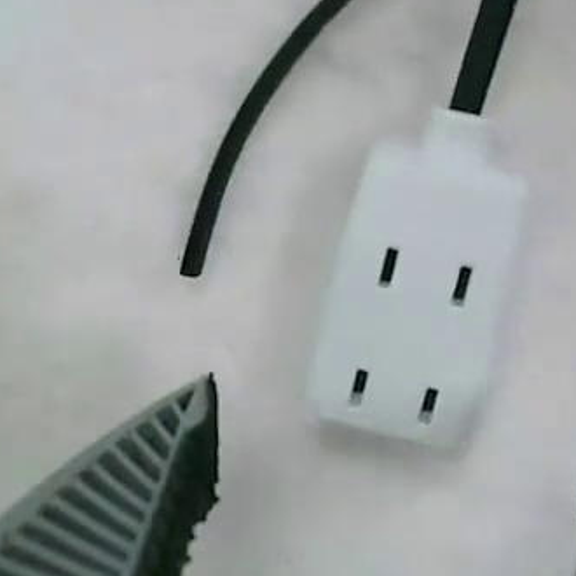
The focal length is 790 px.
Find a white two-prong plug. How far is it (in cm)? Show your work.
Pixel: (405, 356)
Edges: (387, 434), (460, 114)
Size in pixels = sqrt((460 - 387)**2 + (434 - 114)**2) = 328 px
Real size ~ 6.4 cm
Distance from the camera = focal length * real size / size in pixels = 790 * 6.4 / 328 = 15.4 cm
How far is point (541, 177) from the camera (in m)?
0.142
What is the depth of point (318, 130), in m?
0.150
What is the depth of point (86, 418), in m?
0.176
